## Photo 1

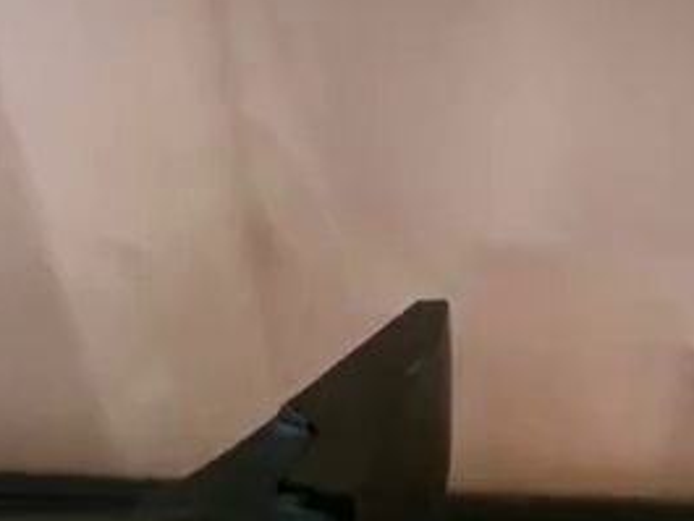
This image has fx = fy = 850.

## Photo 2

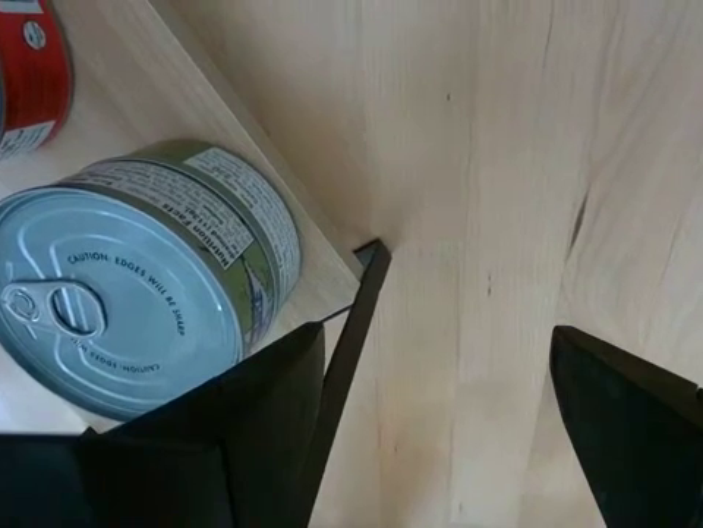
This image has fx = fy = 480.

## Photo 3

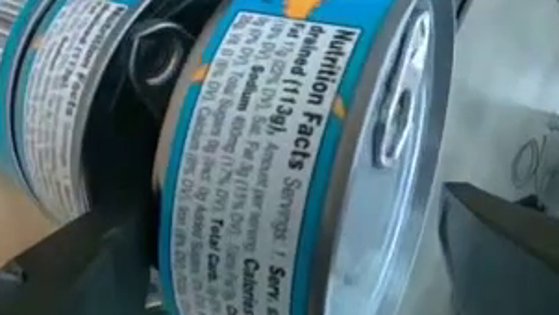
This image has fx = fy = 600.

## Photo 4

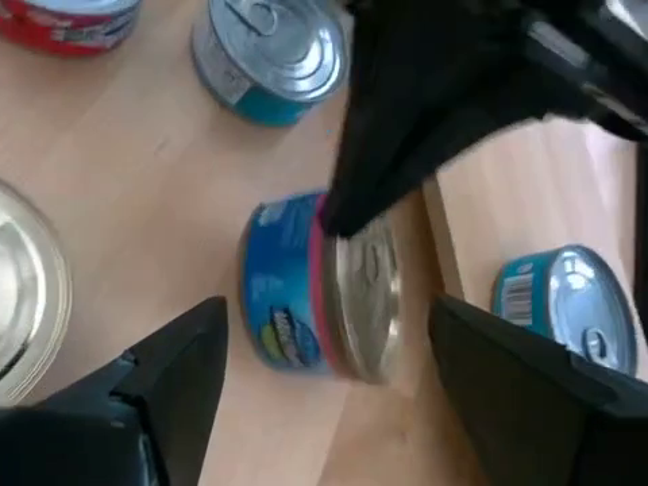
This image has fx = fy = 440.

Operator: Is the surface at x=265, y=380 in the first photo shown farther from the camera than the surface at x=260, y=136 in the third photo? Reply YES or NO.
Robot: YES
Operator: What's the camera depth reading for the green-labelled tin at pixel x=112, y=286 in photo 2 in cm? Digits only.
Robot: 15
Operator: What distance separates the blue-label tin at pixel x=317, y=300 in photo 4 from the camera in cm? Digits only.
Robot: 15
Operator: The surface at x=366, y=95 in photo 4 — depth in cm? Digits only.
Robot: 13
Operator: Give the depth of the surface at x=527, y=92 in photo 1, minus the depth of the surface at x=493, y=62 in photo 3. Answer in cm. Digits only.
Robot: -222
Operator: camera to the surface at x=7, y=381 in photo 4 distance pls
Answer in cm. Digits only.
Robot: 12
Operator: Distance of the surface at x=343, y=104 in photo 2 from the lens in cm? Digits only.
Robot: 21
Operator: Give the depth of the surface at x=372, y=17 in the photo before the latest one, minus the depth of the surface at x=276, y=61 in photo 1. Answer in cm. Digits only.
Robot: -6
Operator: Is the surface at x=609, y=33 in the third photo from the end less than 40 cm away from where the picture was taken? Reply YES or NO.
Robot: YES
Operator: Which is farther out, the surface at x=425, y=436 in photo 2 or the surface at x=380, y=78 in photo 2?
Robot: surface at x=425, y=436 in photo 2
